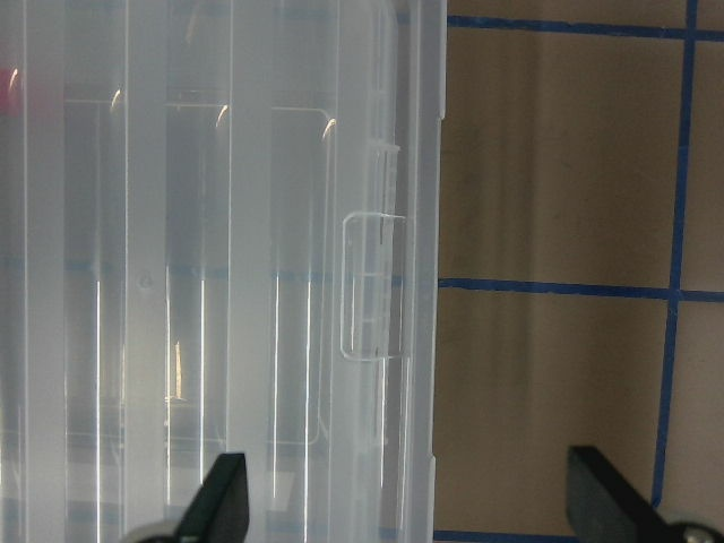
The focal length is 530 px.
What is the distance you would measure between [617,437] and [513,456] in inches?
3.90

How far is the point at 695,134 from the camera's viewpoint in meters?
0.480

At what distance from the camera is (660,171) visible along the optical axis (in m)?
0.481

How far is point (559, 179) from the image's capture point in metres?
0.482

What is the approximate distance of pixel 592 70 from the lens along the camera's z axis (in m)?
0.477

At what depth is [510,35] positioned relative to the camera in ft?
1.560

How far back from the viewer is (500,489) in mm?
494

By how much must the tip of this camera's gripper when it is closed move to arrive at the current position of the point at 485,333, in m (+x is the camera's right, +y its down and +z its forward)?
(0.101, -0.001, 0.328)

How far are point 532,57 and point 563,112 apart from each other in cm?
5.8

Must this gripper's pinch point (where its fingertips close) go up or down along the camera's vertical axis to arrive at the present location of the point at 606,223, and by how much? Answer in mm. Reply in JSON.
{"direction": "up", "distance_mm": 102}

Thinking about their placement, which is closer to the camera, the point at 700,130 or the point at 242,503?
the point at 242,503

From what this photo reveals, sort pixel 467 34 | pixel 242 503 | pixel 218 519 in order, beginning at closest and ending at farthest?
pixel 218 519 < pixel 242 503 < pixel 467 34

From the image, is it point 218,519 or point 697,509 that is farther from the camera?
point 697,509

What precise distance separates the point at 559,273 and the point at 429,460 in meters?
0.223

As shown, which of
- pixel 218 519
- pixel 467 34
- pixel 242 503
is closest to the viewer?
pixel 218 519

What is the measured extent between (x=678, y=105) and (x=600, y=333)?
220 millimetres

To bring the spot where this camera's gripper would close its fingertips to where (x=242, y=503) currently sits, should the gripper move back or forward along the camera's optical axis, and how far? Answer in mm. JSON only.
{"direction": "back", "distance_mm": 20}

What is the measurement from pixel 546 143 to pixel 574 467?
396 mm

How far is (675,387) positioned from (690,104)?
10.29 inches

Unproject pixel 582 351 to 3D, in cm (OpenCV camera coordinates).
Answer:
(20.2, 7.4, 48.9)

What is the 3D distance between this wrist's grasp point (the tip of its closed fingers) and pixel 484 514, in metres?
0.389

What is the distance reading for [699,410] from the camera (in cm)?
49.1

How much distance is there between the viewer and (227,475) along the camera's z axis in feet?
0.428

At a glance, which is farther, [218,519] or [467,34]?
[467,34]

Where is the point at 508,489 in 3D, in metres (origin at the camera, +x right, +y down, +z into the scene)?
(0.135, 0.205, 0.494)

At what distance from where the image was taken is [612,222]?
48.3 centimetres

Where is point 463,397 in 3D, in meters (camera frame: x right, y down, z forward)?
(0.092, 0.117, 0.490)
